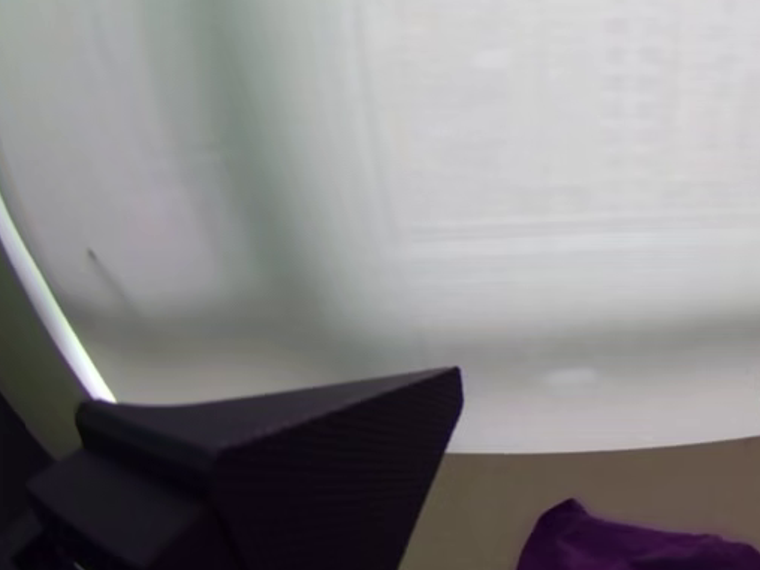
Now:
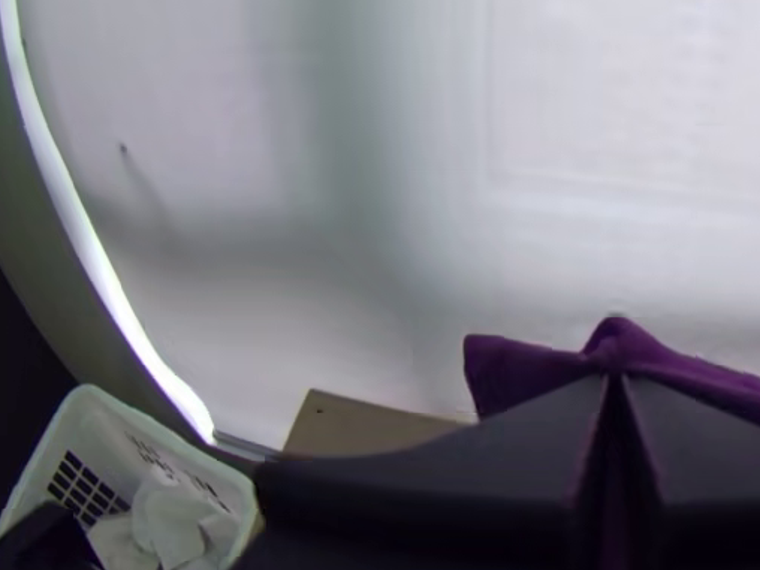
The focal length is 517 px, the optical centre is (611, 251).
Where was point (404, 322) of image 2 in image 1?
[339, 372]
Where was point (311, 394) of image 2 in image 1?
hidden
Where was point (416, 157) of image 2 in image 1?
[319, 229]
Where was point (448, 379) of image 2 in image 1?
hidden
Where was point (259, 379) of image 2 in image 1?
hidden
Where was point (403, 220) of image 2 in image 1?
[319, 283]
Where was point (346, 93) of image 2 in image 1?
[257, 185]
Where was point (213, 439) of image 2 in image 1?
hidden
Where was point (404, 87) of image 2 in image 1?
[299, 174]
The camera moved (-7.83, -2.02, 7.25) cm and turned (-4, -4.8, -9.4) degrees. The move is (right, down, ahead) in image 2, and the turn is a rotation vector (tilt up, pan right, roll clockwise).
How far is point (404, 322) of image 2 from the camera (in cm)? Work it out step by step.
In image 1: (339, 372)
Lens distortion: too large to triangulate
Estimated depth: about 51.0 cm
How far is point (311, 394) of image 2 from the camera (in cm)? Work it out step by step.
In image 1: hidden, so can't triangulate
Estimated depth: about 48.9 cm
